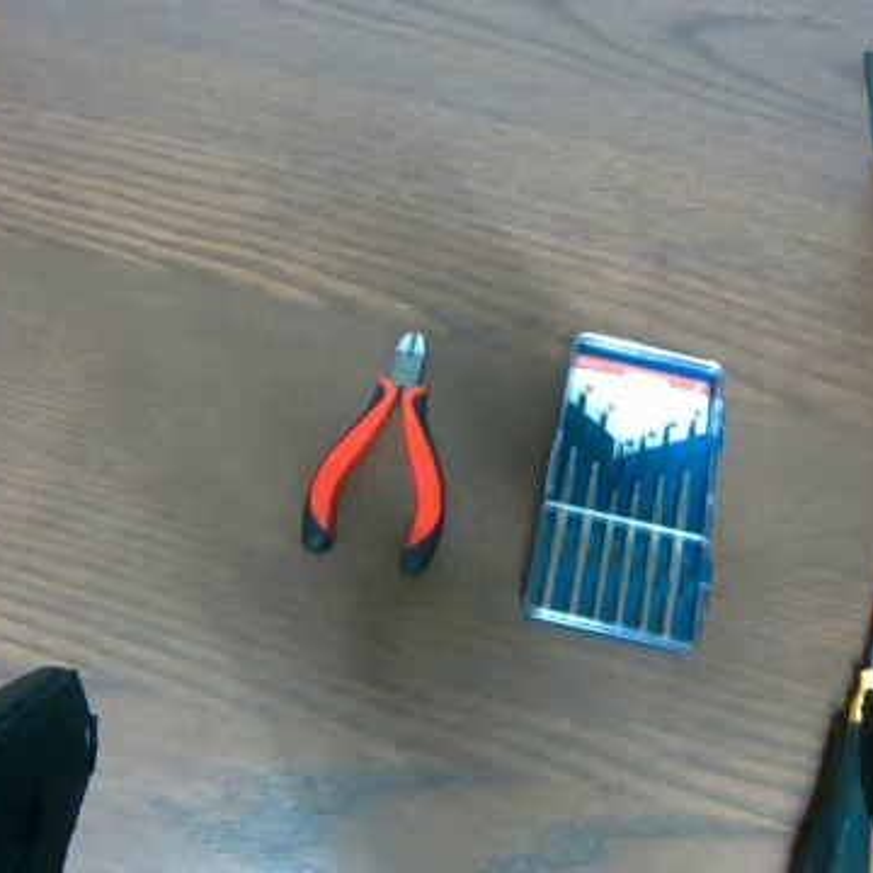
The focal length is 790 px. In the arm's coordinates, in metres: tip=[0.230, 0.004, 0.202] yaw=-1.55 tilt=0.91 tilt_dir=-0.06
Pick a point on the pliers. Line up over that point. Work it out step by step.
Pliers: pixel (401, 386)
Going straight down, the gripper lands at: (411, 786)
Gap right in the picture ≈ -0.013 m
Gap up in the picture ≈ 0.161 m
Picture right, in the arm's axes = (cos(yaw), sin(yaw)) = (cos(-1.55), sin(-1.55)) = (0.021, -1.000)
Picture up, in the arm's axes = (-sin(yaw), cos(yaw)) = (1.000, 0.021)
Move = gap right * picture right + gap up * picture up = -0.013 * (0.021, -1.000) + 0.161 * (1.000, 0.021) = (0.161, 0.016) m
New position = tip + move = (0.230, 0.004) + (0.161, 0.016) = (0.391, 0.020) m
Distance to move = sqrt(0.161^2 + 0.016^2) = 0.162 m
Lined up before the move (within 0.02 m)? 0.162 >= 0.02, so no
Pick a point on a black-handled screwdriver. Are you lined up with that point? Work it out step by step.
Black-handled screwdriver: pixel (837, 828)
Going straight down, the gripper lands at: (411, 786)
Gap right in the picture ≈ 0.157 m
Gap up in the picture ≈ -0.013 m
Picture right, in the arm's axes = (cos(yaw), sin(yaw)) = (cos(-1.55), sin(-1.55)) = (0.021, -1.000)
Picture up, in the arm's axes = (-sin(yaw), cos(yaw)) = (1.000, 0.021)
Move = gap right * picture right + gap up * picture up = 0.157 * (0.021, -1.000) + (-0.013) * (1.000, 0.021) = (-0.010, -0.157) m
New position = tip + move = (0.230, 0.004) + (-0.010, -0.157) = (0.220, -0.153) m
Distance to move = sqrt((-0.010)^2 + (-0.157)^2) = 0.157 m
Lined up (within 0.02 m)? 0.157 >= 0.02, so no
